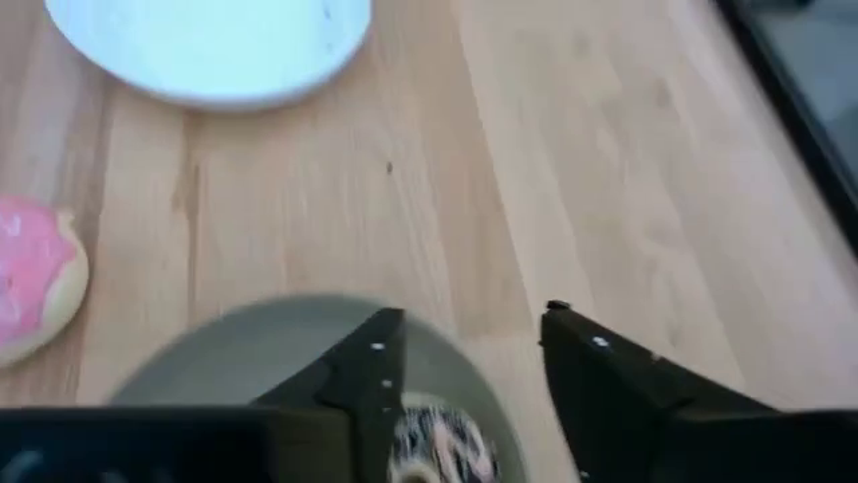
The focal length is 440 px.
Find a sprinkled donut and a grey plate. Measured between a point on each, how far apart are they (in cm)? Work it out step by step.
Sprinkled donut: pixel (43, 255), depth ≈ 18.9 cm
Grey plate: pixel (236, 356), depth ≈ 20.6 cm
Gap in the image plane ≈ 9.1 cm
Depth gap = 20.6 - 18.9 = 1.7 cm
Total distance = √(gap in the image plane² + depth gap²) = √(9.1² + 1.7²) = 9.3 cm
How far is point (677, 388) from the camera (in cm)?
6.3
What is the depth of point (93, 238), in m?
0.22
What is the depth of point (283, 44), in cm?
29.7
